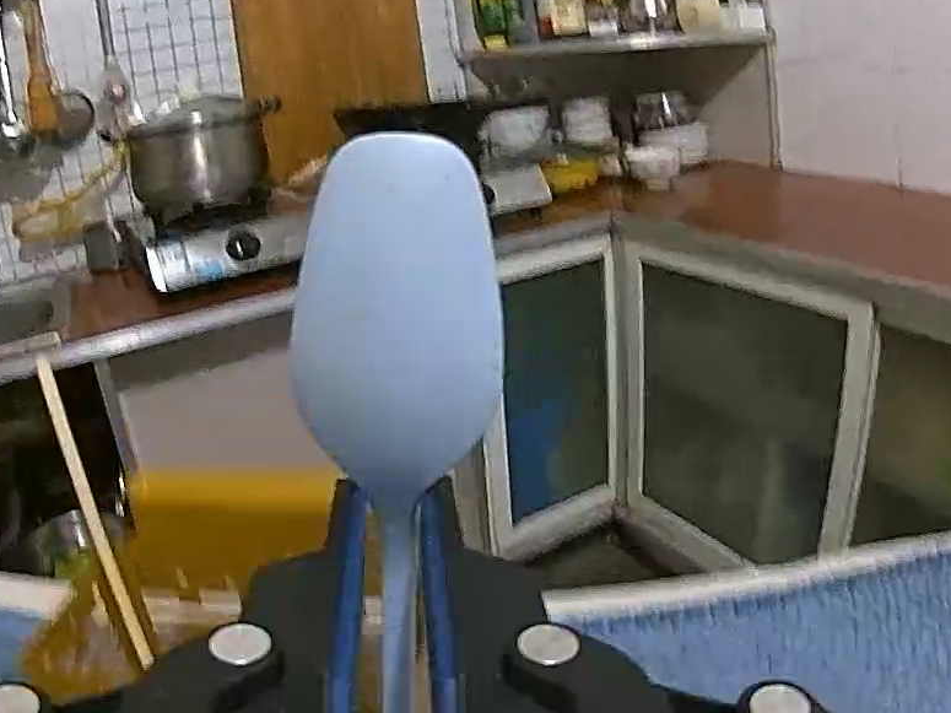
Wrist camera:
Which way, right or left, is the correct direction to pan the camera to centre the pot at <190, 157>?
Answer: left
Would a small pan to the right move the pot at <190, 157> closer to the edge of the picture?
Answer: yes
